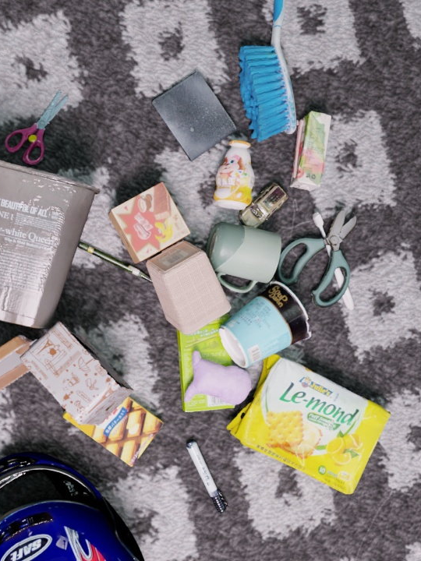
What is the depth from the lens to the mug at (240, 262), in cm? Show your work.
Edge pixels: (207, 250), (281, 250)
Physical size across the view ≈ 12.1 cm
Size in the image = 281 - 207 = 74 px
Focal length ≈ 720 px
Distance from the camera = focal length × physical size / size in the image = 720 × 12.1 / 74 = 117.7 cm
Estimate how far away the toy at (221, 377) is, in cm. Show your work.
Edge pixels: (192, 376), (252, 387)
Physical size across the view ≈ 9.7 cm
Size in the image = √((252 - 192)² + (387 - 376)²) = 61 px
Distance from the camera = focal length × physical size / size in the image = 720 × 9.7 / 61 = 114.5 cm
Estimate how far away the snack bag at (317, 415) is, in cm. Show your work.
Edge pixels: (253, 394), (372, 452)
Physical size across the view ≈ 22.0 cm
Size in the image = √((372 - 253)² + (452 - 394)²) = 132 px
Distance from the camera = focal length × physical size / size in the image = 720 × 22.0 / 132 = 120.0 cm
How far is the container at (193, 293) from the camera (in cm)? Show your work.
Edge pixels: (166, 248), (204, 326)
Physical size across the view ≈ 13.6 cm
Size in the image = √((204 - 166)² + (326 - 248)²) = 87 px
Distance from the camera = focal length × physical size / size in the image = 720 × 13.6 / 87 = 112.6 cm
